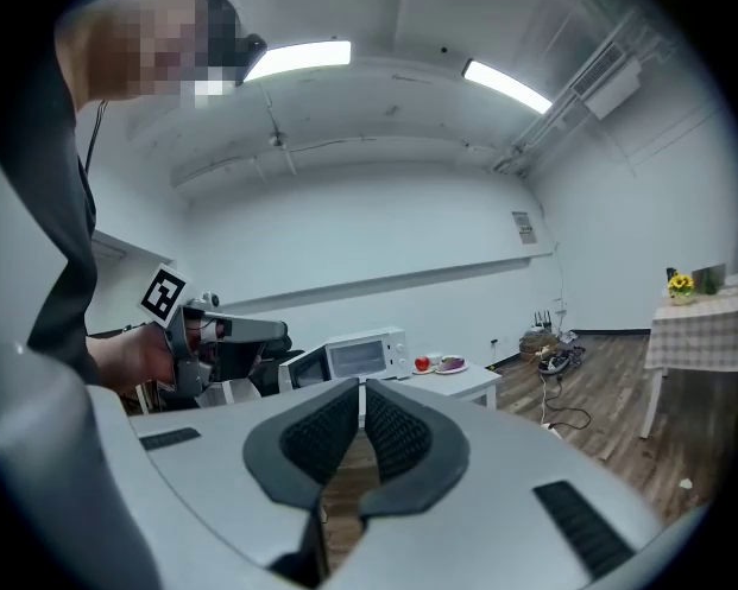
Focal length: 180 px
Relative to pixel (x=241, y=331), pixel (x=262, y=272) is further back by 168 centimetres.
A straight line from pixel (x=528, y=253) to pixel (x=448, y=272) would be 146 centimetres long.
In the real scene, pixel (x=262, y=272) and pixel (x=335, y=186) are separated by 138 centimetres, point to point.
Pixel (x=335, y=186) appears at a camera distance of 204 centimetres.
